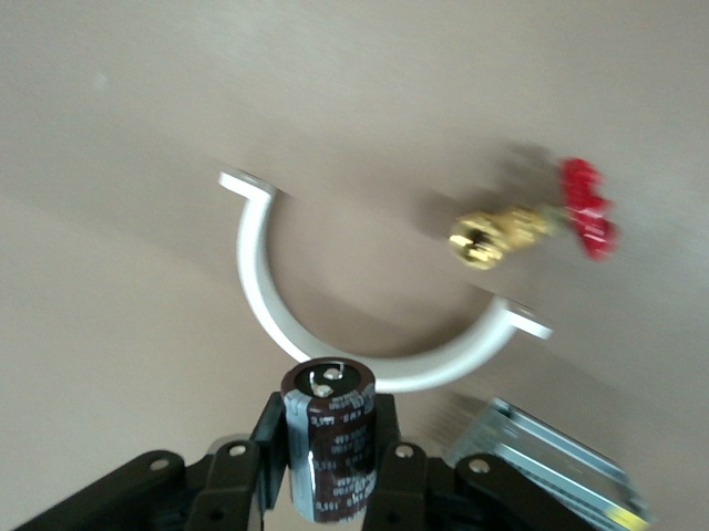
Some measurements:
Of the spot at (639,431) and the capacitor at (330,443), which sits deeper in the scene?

The spot at (639,431) lies farther out.

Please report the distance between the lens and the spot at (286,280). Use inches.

10.7 in or so.

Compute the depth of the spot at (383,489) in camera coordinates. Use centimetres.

It's 9.6 cm away.

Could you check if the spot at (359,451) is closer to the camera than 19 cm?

yes

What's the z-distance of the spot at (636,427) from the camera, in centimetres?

The camera is 27.7 cm from the spot at (636,427).

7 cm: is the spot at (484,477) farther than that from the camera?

yes

